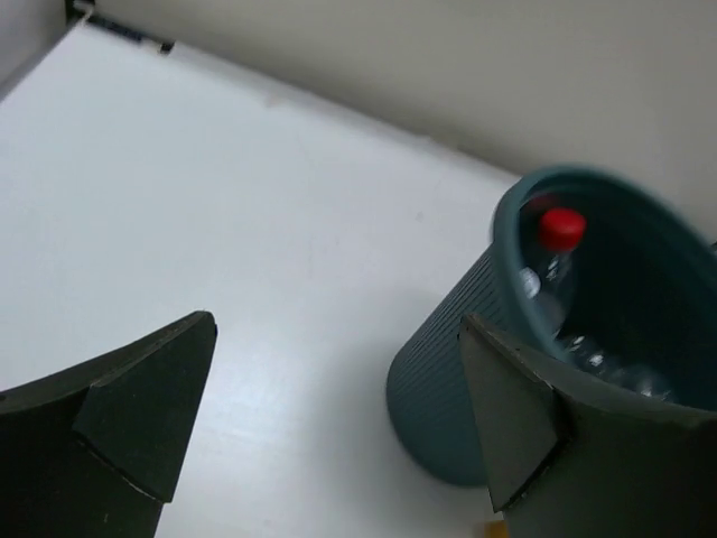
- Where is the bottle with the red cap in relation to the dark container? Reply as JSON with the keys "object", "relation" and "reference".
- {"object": "bottle with the red cap", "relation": "in", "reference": "dark container"}
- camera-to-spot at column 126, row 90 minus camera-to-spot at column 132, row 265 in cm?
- 11.7cm
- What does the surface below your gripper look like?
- It is a plain, smooth white surface.
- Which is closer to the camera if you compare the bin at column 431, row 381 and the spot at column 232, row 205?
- The bin at column 431, row 381
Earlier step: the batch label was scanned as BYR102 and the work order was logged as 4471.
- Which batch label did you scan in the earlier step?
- The batch label I scanned was BYR102.
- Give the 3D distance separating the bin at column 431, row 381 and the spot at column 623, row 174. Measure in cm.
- 60.4cm
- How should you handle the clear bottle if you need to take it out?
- Reach in from above and grip it gently so that the thin, clear body isn't crushed, keeping your fingers clear of the rim.
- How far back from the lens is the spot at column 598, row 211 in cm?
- 35.6cm
